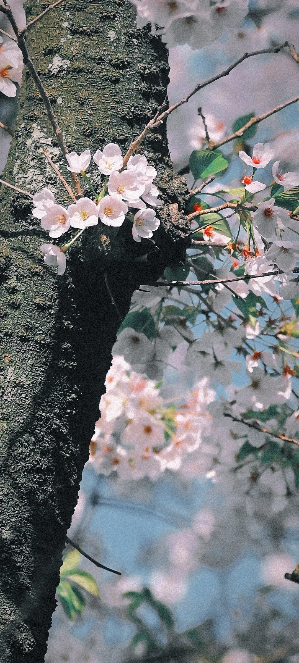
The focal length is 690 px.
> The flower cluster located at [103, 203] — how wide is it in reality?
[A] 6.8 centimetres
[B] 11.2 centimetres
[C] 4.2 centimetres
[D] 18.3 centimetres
B
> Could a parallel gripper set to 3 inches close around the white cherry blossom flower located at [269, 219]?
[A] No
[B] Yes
B
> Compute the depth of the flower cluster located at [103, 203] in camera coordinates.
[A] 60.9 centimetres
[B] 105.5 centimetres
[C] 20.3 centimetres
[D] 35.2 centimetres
A
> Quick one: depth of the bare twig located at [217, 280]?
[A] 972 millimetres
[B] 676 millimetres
B
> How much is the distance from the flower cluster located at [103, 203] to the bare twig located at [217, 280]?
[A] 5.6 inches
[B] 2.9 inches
A
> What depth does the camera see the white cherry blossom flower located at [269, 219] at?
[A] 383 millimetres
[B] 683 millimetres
B
